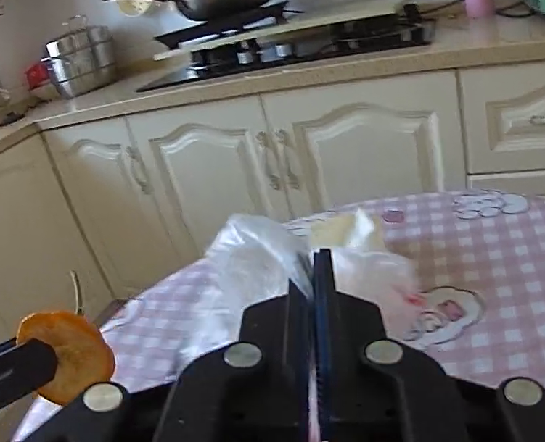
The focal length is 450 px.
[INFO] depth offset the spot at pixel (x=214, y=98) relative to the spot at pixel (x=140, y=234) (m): -0.37
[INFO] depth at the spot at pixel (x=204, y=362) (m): 0.08
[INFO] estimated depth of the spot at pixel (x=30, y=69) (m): 1.67
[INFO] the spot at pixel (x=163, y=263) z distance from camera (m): 1.36
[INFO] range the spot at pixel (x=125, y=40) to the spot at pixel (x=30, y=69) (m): 0.47
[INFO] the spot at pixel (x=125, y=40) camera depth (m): 1.64
